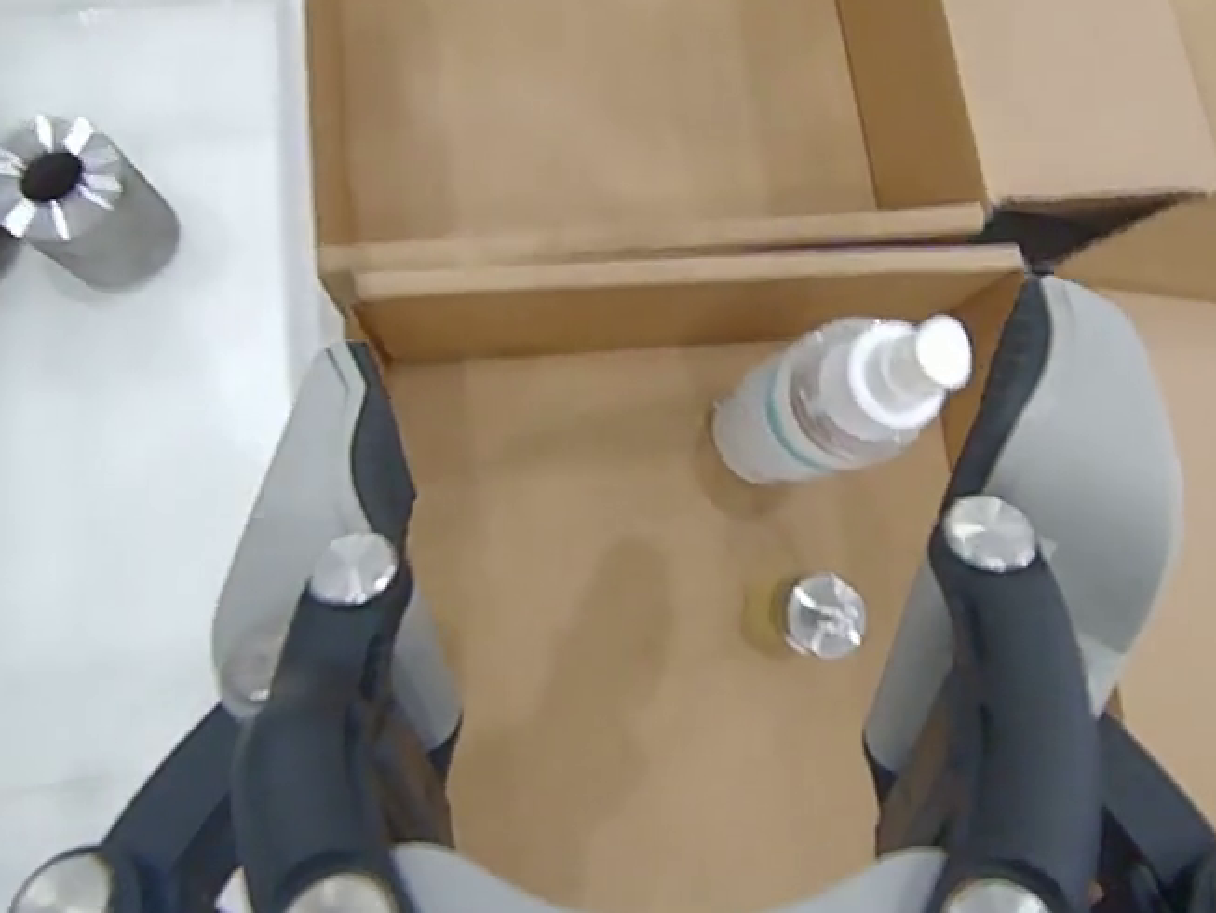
How wide is the short steel cylinder at pixel x=66, y=194 where the fingers would close on it in millimetres?

37 mm

Compute the depth of the short steel cylinder at pixel x=66, y=194 in camera coordinates. Give it in millimetres.

266 mm

